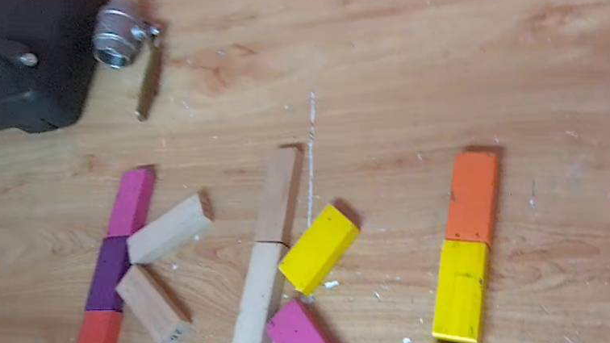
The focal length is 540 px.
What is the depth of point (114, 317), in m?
0.450
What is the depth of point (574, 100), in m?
0.390
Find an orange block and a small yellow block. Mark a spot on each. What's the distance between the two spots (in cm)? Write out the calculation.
Orange block: pixel (475, 177), depth ≈ 37.8 cm
Small yellow block: pixel (330, 235), depth ≈ 40.2 cm
Offset in the image plane ≈ 11.0 cm
Depth offset = 40.2 - 37.8 = 2.4 cm
Straight-line distance = √(offset in the image plane² + depth offset²) = √(11.0² + 2.4²) = 11.3 cm
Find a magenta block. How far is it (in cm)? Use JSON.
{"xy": [298, 336], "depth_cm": 37.5}
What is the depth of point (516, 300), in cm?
34.6
